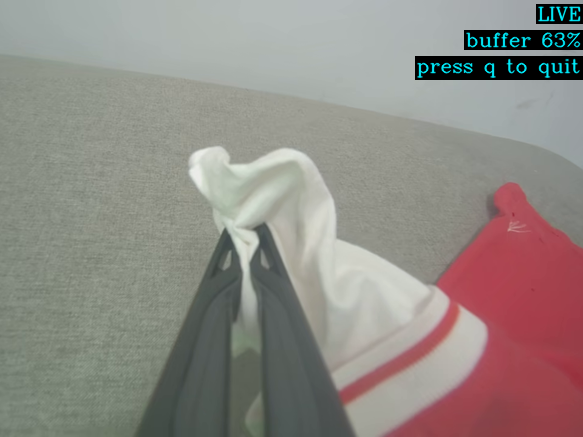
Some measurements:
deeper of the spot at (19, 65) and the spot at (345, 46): The spot at (345, 46)
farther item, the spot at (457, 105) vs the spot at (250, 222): The spot at (457, 105)
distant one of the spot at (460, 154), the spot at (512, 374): The spot at (460, 154)
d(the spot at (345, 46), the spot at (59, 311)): 55.2cm
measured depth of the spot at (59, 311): 12.4cm
